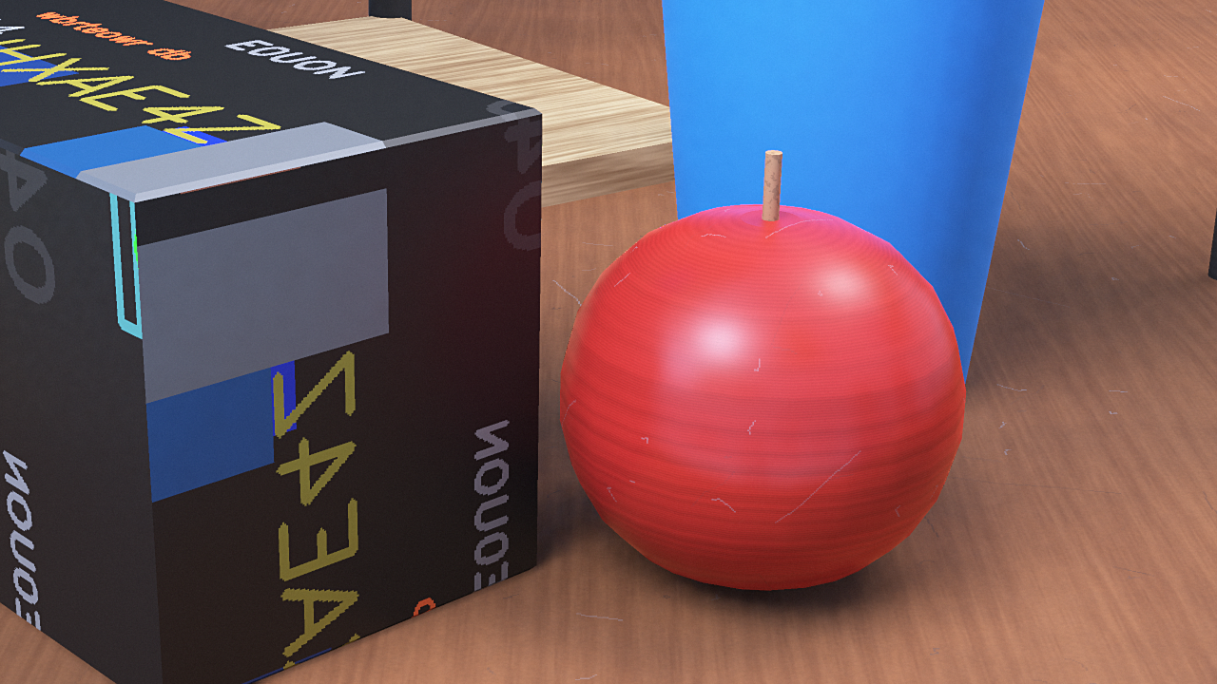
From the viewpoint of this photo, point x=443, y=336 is 29.9 centimetres away.
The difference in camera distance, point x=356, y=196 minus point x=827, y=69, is -7.2 centimetres.
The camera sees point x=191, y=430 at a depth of 27.2 centimetres.
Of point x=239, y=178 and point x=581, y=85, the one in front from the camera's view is point x=239, y=178.
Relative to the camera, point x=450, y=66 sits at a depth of 59.3 centimetres.
